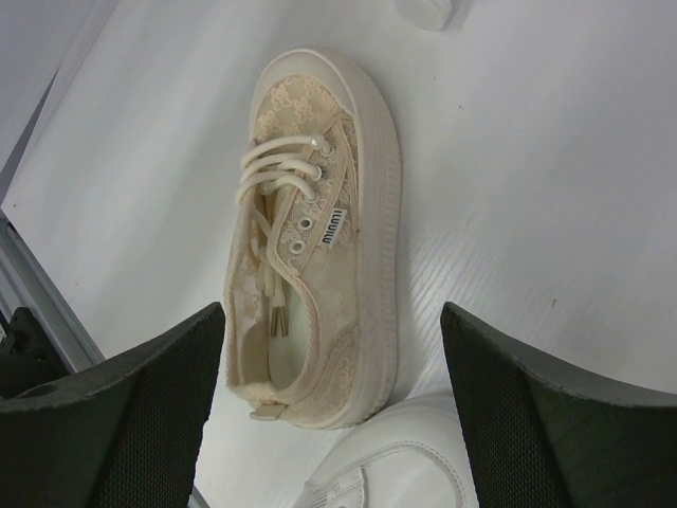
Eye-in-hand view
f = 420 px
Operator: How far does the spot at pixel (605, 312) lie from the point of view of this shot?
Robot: 0.205 m
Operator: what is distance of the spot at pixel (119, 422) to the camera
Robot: 0.078 m
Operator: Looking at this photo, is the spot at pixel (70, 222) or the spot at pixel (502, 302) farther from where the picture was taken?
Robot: the spot at pixel (70, 222)
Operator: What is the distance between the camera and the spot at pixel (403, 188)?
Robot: 0.271 m
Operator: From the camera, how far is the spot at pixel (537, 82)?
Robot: 0.237 m
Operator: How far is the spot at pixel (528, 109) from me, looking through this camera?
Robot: 0.238 m
